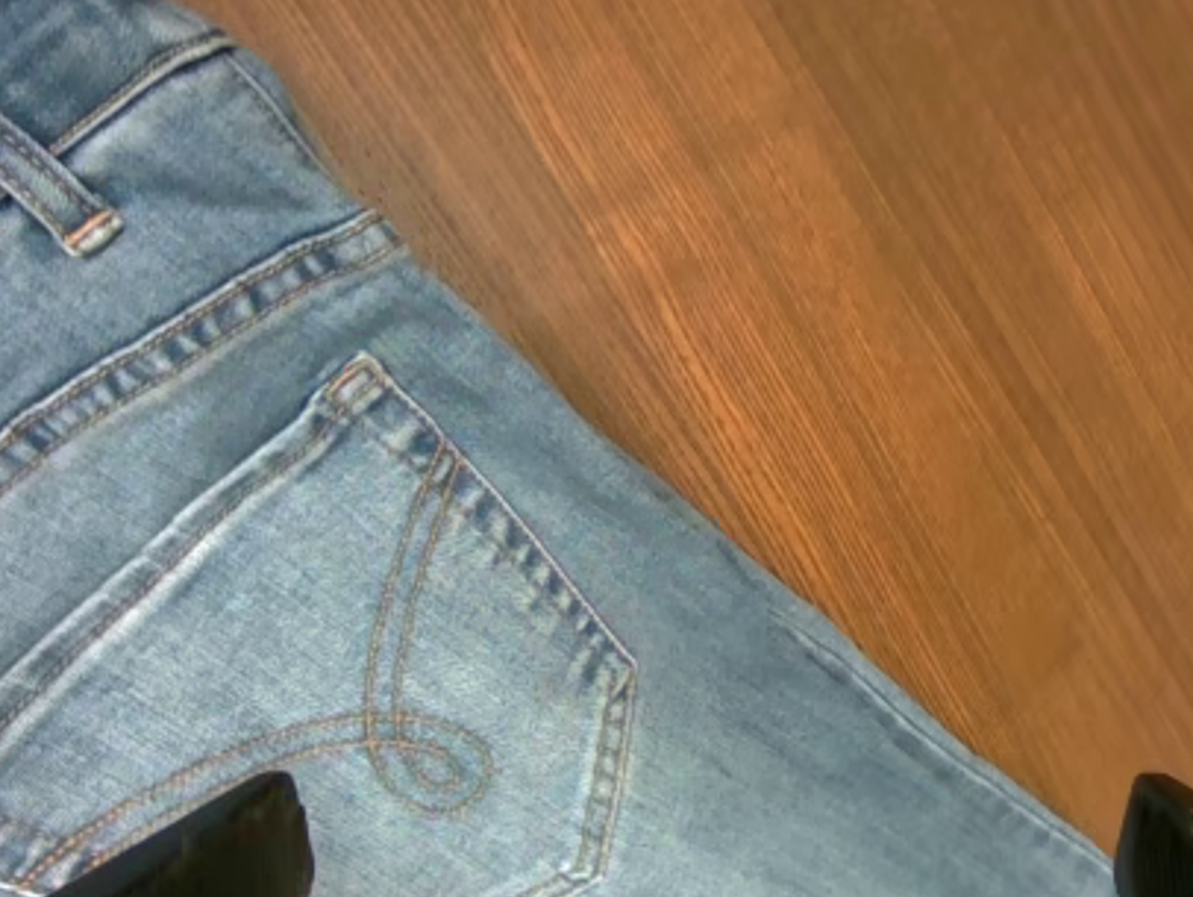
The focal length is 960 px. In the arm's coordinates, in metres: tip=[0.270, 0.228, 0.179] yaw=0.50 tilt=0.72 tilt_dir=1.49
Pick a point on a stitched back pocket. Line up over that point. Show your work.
Stitched back pocket: at (345, 633)
Going straight down, the gripper lands at: (420, 678)
Gap right in the picture ≈ -0.021 m
Gap up in the picture ≈ 0.012 m
Picture right, in the arm's axes = (cos(yaw), sin(yaw)) = (cos(0.50), sin(0.50)) = (0.878, 0.479)
Picture up, in the arm's axes = (-sin(yaw), cos(yaw)) = (-0.479, 0.878)
Move = gap right · picture right + gap up · picture up = -0.021 · (0.878, 0.479) + 0.012 · (-0.479, 0.878) = (-0.024, 0.000) m
Target = tip + move = (0.270, 0.228) + (-0.024, 0.000) = (0.246, 0.228) m
Distance to move = √((-0.024)² + 0.000²) = 0.024 m
Lined up before moving (within 0.02 m)? 0.024 ≥ 0.02, so no
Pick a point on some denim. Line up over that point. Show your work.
Denim: at (221, 536)
Going straight down, the gripper lands at: (420, 678)
Gap right in the picture ≈ -0.052 m
Gap up in the picture ≈ 0.038 m
Picture right, in the arm's axes = (cos(yaw), sin(yaw)) = (cos(0.50), sin(0.50)) = (0.878, 0.479)
Picture up, in the arm's axes = (-sin(yaw), cos(yaw)) = (-0.479, 0.878)
Move = gap right · picture right + gap up · picture up = -0.052 · (0.878, 0.479) + 0.038 · (-0.479, 0.878) = (-0.064, 0.008) m
Target = tip + move = (0.270, 0.228) + (-0.064, 0.008) = (0.206, 0.236) m
Distance to move = √((-0.064)² + 0.008²) = 0.064 m
Lined up before moving (within 0.02 m)? 0.064 ≥ 0.02, so no
